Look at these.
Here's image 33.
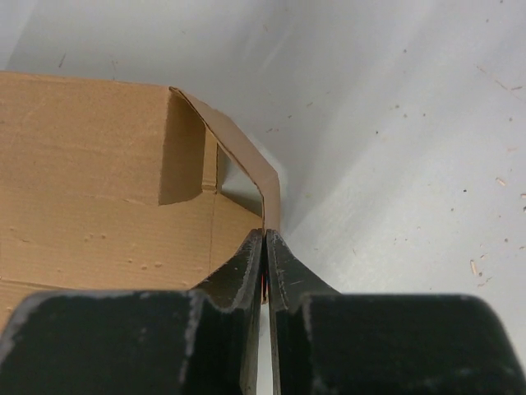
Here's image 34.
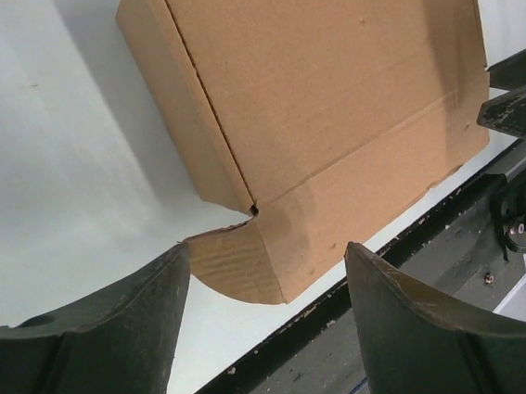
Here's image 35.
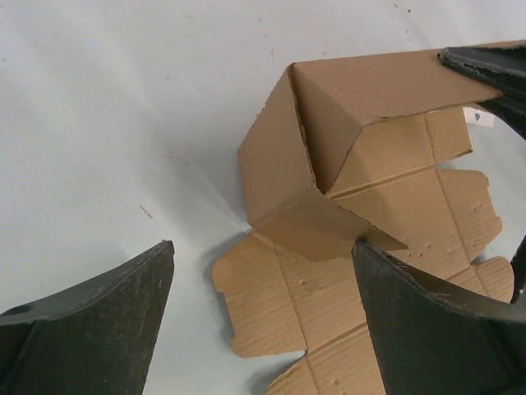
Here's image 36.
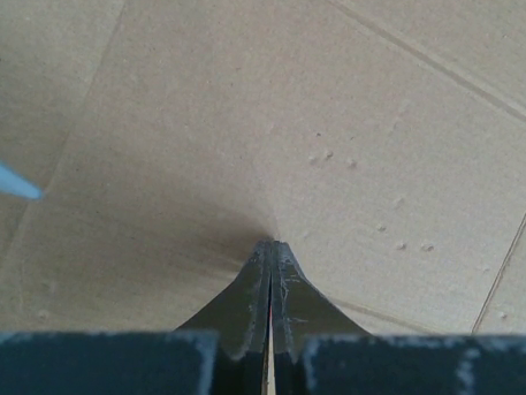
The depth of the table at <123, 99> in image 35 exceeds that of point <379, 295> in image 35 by 0.08 metres.
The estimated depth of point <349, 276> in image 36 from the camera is 0.16 metres.
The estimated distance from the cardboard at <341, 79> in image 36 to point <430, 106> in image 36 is 0.04 metres.
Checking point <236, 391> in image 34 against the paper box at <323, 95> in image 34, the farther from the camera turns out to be point <236, 391> in image 34.
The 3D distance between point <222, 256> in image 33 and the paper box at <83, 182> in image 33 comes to 0.12 metres.
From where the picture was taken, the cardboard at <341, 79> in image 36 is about 0.15 metres away.
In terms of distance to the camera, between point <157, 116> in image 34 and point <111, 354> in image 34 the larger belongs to point <157, 116> in image 34.
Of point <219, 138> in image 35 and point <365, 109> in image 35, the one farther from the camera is point <219, 138> in image 35.
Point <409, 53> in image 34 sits 0.18 metres from the camera.
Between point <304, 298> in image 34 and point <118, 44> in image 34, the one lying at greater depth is point <304, 298> in image 34.
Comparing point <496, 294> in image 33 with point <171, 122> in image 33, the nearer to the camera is point <171, 122> in image 33.
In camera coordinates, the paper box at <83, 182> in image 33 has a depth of 0.14 metres.
